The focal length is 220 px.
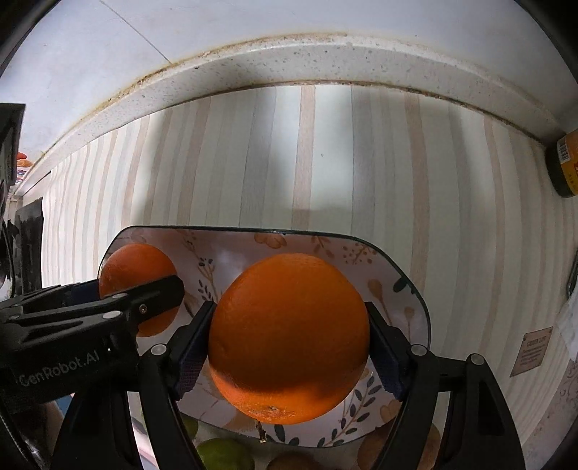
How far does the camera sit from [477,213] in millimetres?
122

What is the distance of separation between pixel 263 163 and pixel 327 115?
0.200ft

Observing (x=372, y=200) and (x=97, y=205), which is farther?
(x=97, y=205)

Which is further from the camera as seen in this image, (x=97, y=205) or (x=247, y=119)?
(x=97, y=205)

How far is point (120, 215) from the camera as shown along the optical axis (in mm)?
185

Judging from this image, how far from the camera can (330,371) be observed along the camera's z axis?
73mm

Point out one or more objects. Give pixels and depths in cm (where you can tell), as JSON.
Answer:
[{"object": "wall ledge", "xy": [289, 58], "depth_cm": 12.2}, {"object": "small card", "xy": [531, 351]}]

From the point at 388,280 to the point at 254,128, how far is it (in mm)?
144

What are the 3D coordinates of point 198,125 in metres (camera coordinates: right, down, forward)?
(-0.079, -0.107, 0.167)

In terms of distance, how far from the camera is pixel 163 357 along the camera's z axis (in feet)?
0.218

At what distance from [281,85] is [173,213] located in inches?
5.57

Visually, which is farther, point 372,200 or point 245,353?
point 372,200

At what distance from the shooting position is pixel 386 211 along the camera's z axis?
0.451ft

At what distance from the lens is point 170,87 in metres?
0.145

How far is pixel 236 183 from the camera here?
15.8cm

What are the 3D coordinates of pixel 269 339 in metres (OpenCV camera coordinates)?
(-0.006, 0.033, 0.074)

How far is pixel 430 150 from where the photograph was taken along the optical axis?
0.130 metres

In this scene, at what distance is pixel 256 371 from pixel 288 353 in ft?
0.047
